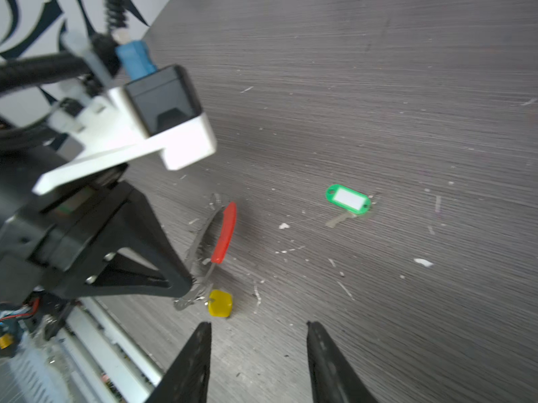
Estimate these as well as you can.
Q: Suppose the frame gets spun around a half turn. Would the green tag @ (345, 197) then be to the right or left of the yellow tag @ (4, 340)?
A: left
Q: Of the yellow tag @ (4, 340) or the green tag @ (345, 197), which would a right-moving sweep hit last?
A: the green tag
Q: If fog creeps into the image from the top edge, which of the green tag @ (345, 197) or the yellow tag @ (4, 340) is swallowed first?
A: the green tag
